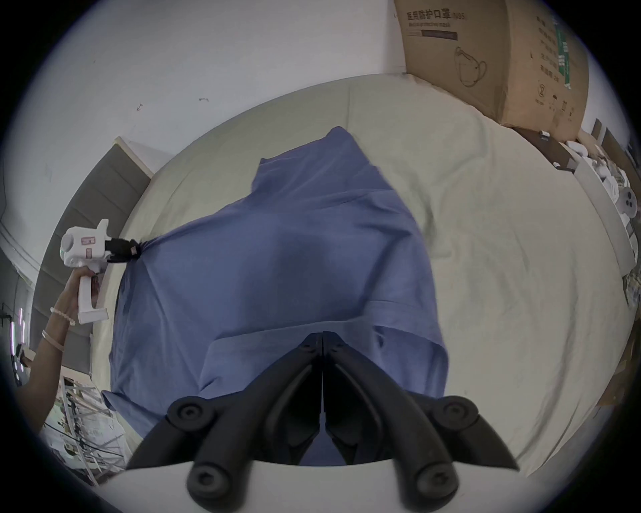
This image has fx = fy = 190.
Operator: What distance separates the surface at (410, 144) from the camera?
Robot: Approx. 17.4 centimeters
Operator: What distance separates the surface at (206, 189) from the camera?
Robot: Approx. 24.8 centimeters
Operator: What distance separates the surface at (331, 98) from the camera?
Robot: Approx. 30.9 centimeters
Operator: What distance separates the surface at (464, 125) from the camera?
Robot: Approx. 17.5 centimeters
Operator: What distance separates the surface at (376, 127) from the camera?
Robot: Approx. 20.5 centimeters
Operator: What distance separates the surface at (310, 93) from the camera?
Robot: Approx. 37.6 centimeters
